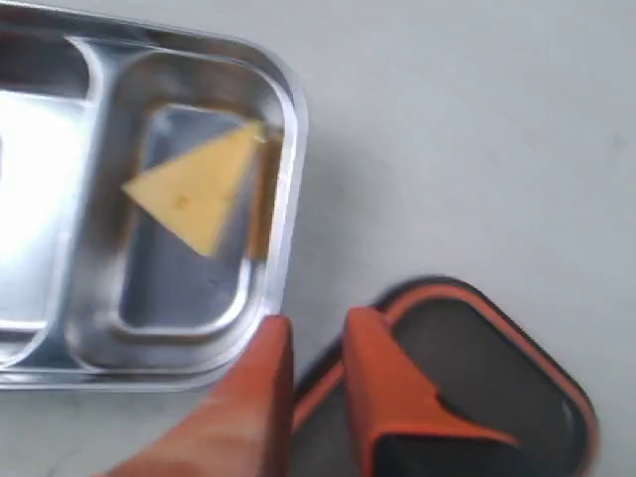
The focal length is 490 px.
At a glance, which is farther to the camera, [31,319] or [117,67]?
[31,319]

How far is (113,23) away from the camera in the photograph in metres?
0.194

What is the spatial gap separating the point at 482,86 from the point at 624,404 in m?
0.203

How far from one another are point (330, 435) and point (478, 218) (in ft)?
0.475

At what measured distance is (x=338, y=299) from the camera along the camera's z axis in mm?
264

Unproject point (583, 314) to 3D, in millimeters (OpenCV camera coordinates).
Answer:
(155, 56, 288)

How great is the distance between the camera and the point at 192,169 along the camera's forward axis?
22.5 centimetres

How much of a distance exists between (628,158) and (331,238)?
195mm

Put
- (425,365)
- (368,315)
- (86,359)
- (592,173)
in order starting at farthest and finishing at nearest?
(592,173), (425,365), (86,359), (368,315)

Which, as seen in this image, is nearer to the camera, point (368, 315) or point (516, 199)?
point (368, 315)

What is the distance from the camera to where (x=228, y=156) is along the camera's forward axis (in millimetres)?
228

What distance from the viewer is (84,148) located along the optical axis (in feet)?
0.664

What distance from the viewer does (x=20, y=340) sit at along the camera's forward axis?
0.234 meters

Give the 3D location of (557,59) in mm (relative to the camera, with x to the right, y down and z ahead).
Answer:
(149, -98, 306)

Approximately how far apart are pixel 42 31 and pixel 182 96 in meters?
0.068

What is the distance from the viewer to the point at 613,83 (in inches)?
12.24

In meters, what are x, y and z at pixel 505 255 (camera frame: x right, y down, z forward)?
(0.109, 0.022, 0.283)

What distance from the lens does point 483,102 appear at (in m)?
0.293

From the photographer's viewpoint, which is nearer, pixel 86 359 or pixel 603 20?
pixel 86 359

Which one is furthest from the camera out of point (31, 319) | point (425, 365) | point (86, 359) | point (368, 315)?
point (425, 365)

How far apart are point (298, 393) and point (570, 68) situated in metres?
0.254

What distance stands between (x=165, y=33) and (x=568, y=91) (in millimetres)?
241

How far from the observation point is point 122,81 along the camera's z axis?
0.702 feet
